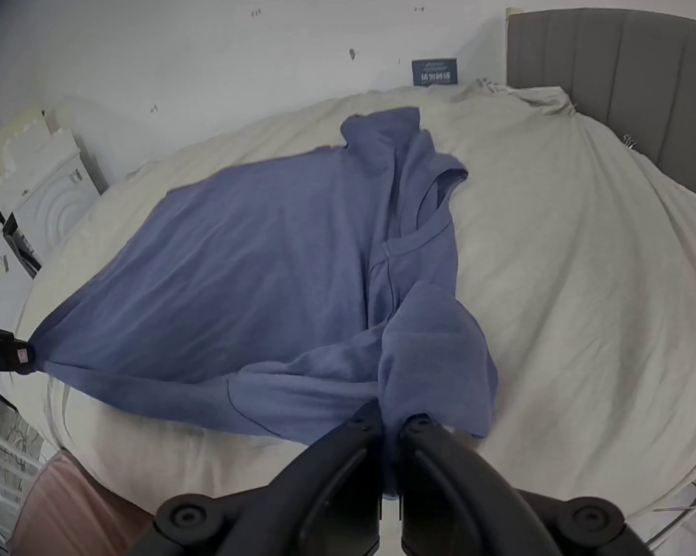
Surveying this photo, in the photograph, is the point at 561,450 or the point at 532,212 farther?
the point at 532,212

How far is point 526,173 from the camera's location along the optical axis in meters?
0.30

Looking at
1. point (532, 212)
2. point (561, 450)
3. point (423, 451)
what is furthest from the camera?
point (532, 212)

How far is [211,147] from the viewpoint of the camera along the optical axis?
2.716 feet

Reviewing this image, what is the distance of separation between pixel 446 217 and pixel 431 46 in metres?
1.00

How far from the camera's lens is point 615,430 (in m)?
0.11

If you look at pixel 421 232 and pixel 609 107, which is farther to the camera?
pixel 609 107

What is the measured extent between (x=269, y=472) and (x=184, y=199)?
0.51m

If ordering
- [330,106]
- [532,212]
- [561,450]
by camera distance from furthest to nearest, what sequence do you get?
[330,106], [532,212], [561,450]

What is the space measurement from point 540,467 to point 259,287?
0.894ft

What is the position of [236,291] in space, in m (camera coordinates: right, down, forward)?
(-0.112, 0.013, 0.268)

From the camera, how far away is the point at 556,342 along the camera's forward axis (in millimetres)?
161

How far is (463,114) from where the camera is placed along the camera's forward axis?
0.49 meters

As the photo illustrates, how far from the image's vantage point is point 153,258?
37.5 centimetres

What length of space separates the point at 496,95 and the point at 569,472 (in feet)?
2.70

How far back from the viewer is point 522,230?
0.787ft

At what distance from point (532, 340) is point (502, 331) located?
0.02m

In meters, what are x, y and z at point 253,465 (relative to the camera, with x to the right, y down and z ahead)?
(-0.076, 0.137, 0.171)

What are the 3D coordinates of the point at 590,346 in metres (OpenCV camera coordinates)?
(0.176, 0.051, 0.148)

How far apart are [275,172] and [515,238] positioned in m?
0.38

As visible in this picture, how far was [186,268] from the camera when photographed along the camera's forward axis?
31.1 centimetres

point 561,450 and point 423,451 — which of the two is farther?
point 561,450

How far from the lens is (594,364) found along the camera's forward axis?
0.14 metres
